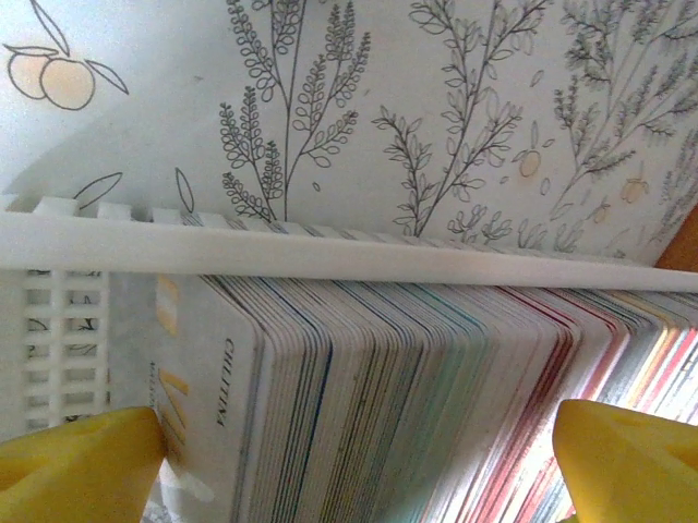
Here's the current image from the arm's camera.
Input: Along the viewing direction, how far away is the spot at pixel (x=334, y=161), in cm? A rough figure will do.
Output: About 11 centimeters.
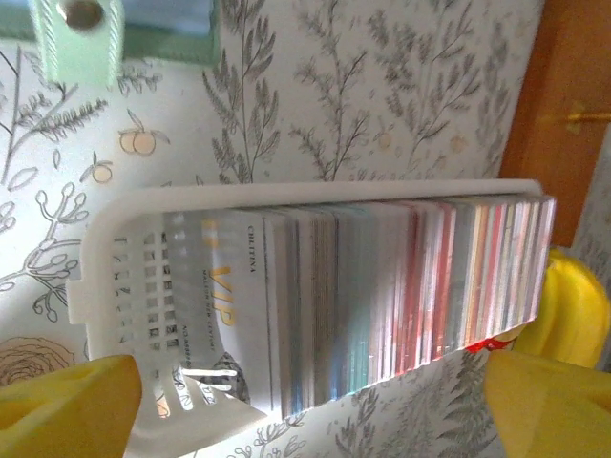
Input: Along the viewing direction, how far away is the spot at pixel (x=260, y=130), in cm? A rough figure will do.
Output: About 18 centimeters.
